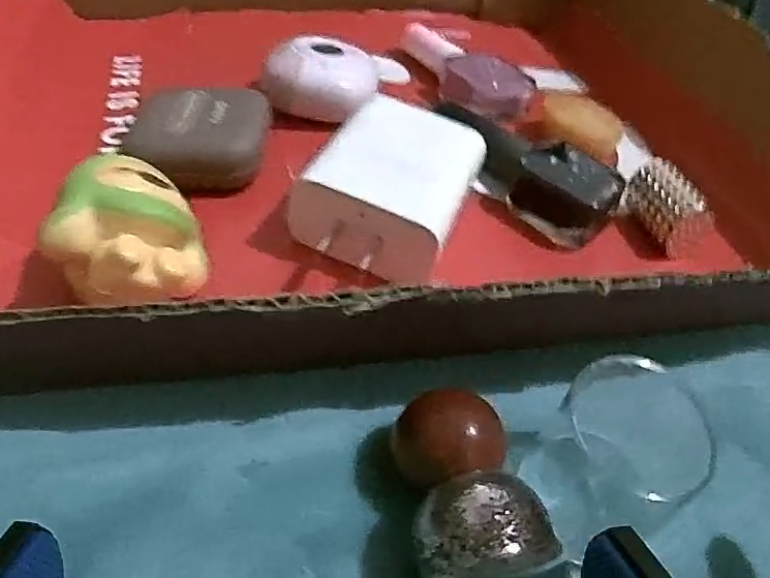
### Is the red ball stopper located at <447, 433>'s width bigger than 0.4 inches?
yes

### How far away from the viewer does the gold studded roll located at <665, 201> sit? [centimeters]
20.3

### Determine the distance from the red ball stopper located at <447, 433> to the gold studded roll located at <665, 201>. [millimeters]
141

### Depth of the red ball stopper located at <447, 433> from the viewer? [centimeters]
13.1

